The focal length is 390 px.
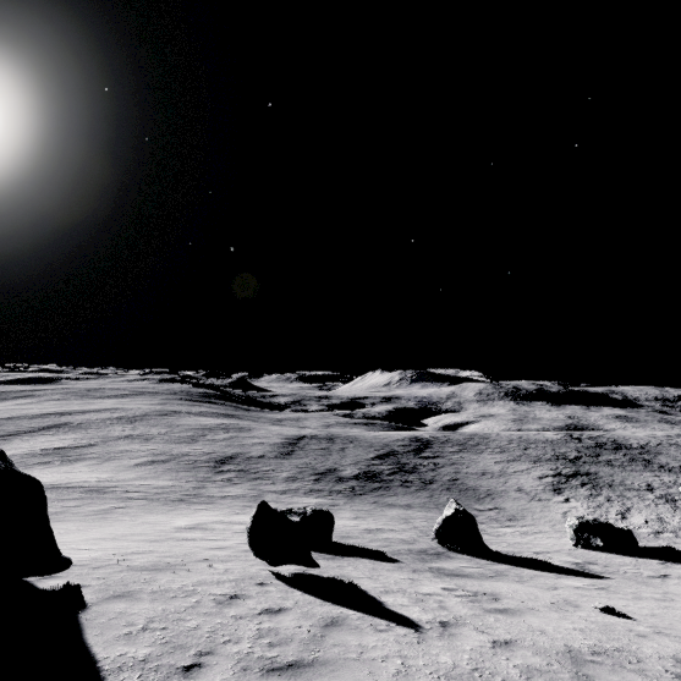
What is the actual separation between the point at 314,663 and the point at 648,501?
141ft

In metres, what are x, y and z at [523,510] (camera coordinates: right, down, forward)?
(15.53, 14.57, 34.66)

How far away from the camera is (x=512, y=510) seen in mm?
34581

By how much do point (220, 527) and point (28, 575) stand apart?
13129 mm

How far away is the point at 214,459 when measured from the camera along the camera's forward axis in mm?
43812

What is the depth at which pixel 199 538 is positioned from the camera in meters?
15.6

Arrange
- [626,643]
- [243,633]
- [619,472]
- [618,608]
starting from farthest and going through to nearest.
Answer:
[619,472] > [618,608] > [626,643] > [243,633]

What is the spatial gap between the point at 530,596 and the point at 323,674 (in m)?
8.48

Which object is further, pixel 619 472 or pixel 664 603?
pixel 619 472

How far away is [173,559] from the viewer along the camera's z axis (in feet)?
36.9

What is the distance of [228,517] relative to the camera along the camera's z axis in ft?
71.8

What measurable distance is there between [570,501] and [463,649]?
1452 inches

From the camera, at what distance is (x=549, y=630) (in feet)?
27.4

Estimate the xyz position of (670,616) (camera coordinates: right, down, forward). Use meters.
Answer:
(8.70, 7.34, 11.04)

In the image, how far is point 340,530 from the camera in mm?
21740

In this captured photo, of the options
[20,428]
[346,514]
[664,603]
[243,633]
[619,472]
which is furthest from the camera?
[20,428]

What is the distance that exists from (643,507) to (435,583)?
33650 millimetres

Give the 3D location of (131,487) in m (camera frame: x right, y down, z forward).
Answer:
(-15.35, 10.80, 28.07)

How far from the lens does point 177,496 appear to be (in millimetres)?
26403

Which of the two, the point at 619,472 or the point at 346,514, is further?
the point at 619,472

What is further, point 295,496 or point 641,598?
point 295,496

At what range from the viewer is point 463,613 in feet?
28.8

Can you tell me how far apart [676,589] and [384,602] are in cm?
1294
